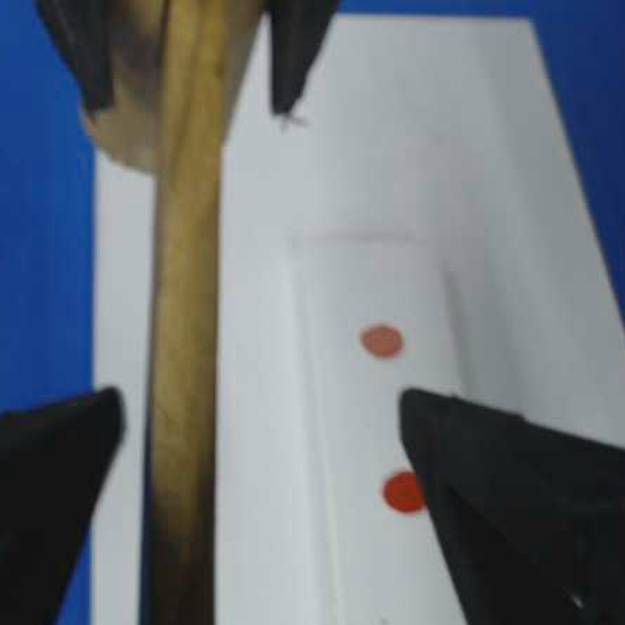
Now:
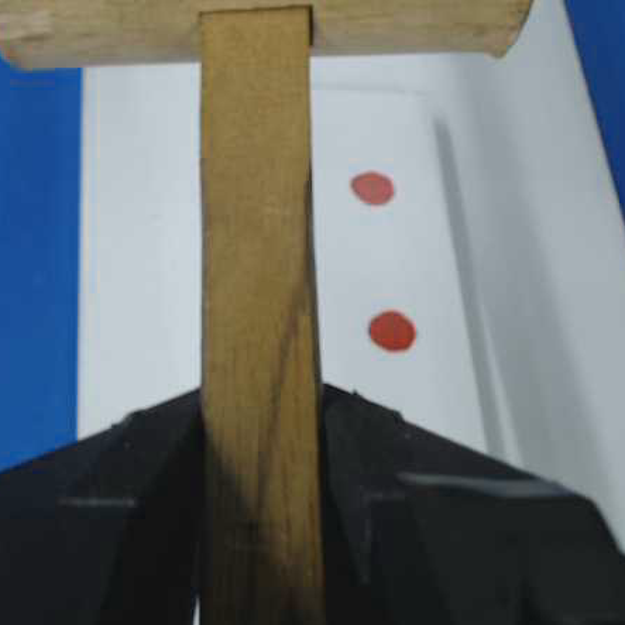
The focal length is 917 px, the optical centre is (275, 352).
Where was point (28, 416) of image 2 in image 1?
hidden
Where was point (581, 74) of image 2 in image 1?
[589, 210]
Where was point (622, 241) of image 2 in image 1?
out of view
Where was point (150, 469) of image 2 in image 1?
on the gripper
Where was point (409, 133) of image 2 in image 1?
[418, 281]
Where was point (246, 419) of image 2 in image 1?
out of view
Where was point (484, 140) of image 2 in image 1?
[493, 281]
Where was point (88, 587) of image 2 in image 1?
on the gripper
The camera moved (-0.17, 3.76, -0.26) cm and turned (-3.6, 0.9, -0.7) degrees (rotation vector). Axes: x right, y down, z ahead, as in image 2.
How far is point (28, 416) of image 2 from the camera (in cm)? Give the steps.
In image 1: hidden, so can't triangulate
Depth ≈ 32.1 cm
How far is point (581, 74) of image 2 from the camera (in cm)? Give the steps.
In image 1: (589, 210)
Lens distortion: small
Without the rotation = (589, 210) rotated by (3.6, -0.9, 0.7) degrees = (579, 155)
Parallax in y = 155 - 74 = 81 px
Pixels from centre = 155 - 352 = -197 px
Depth = (focal length · move down - pixels from centre · move ahead) / parallax = (917 · 3.76 - (-197) · (-0.26)) / 81 = (3447.92 - 51.22) / 81 = 3396.7 / 81 = 41.9 cm
